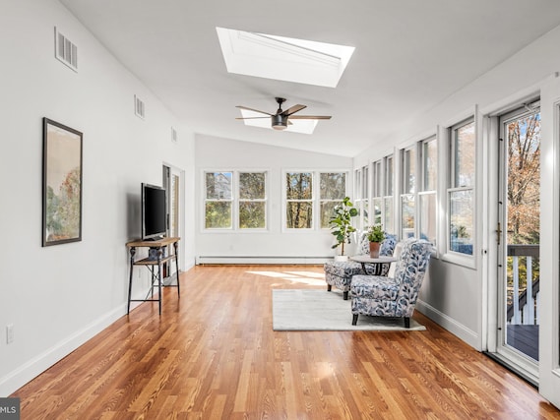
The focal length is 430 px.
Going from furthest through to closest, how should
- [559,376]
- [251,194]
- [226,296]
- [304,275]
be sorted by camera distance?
[251,194] > [304,275] > [226,296] > [559,376]

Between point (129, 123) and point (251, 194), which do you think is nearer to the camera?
point (129, 123)

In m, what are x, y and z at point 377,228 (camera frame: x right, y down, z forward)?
(1.31, 0.25, 5.88)

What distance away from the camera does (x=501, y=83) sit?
11.8 feet

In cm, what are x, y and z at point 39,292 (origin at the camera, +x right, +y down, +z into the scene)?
(-182, 63, 324)

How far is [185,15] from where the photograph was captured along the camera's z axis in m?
3.55

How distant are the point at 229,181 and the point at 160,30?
595cm

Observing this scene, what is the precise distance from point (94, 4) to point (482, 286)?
4.05 m

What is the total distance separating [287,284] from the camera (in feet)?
23.5

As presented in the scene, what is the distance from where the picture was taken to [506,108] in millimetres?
3600

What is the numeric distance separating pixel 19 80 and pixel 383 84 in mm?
3336

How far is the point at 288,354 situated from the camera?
3.68m

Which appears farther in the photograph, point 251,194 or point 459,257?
point 251,194

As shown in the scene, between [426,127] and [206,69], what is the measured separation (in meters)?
2.69

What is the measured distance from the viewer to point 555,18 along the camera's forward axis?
110 inches

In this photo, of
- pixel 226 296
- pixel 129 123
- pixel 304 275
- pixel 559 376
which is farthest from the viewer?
pixel 304 275

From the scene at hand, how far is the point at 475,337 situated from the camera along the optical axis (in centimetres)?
392

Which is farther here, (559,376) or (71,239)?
(71,239)

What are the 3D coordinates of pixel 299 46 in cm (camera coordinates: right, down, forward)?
(21, -179, 476)

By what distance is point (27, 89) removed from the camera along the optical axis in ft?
9.98

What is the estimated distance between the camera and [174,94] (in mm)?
6167

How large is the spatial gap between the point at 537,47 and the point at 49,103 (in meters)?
3.65

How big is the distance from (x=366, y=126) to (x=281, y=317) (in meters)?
3.24
